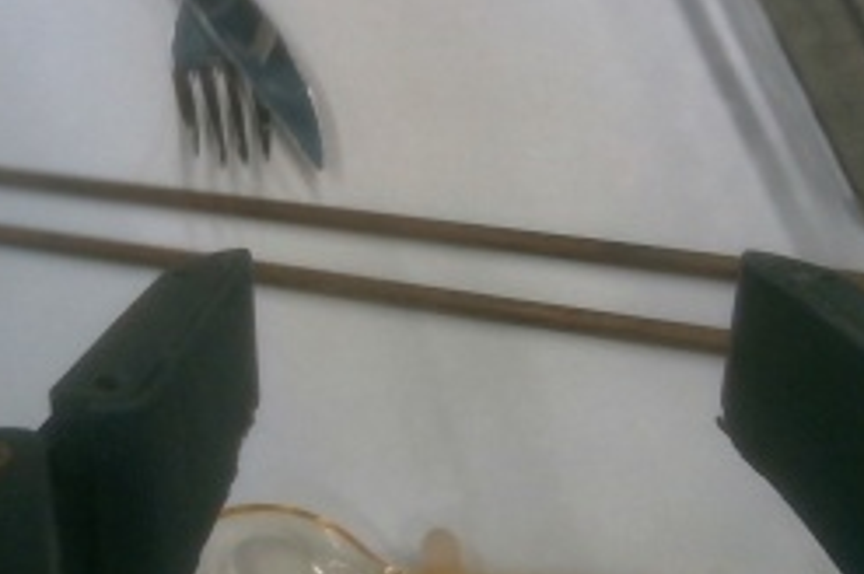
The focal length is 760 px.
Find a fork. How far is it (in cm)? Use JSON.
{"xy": [218, 103], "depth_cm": 20.6}
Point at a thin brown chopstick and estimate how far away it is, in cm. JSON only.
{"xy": [687, 337], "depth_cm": 19.6}
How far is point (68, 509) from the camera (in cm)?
6.6
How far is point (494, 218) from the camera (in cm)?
20.3
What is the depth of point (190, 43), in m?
0.211
